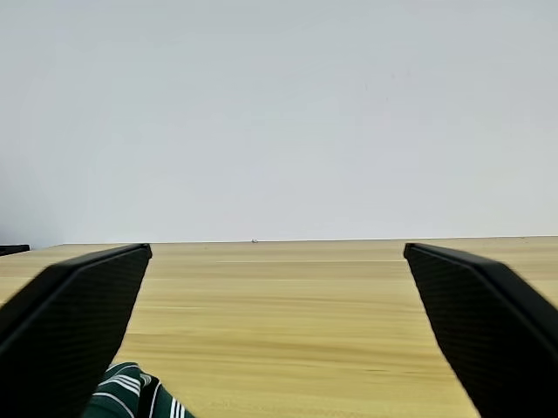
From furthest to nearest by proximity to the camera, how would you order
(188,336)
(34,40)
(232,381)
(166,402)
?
(34,40)
(188,336)
(232,381)
(166,402)

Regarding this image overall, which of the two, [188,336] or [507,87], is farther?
[507,87]

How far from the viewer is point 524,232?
636 millimetres

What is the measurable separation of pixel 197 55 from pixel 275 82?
0.736ft

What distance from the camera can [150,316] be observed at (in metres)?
0.341

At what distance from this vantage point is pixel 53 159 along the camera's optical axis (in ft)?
2.708

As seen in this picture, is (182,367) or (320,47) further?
(320,47)

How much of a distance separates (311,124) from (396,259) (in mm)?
396

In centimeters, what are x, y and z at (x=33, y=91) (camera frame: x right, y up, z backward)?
(-74.5, 41.0, -79.0)

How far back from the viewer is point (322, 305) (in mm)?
349

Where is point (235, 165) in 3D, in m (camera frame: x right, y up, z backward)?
(-0.122, 0.169, -0.743)

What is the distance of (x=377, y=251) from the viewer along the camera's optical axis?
598 mm

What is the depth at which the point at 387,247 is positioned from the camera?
631 millimetres

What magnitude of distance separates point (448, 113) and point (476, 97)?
63 millimetres

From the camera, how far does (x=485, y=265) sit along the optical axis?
6.2 cm

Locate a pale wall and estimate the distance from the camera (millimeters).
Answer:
(279, 112), 696 millimeters

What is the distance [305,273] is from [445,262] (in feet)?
1.369

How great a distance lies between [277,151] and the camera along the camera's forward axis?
717 mm
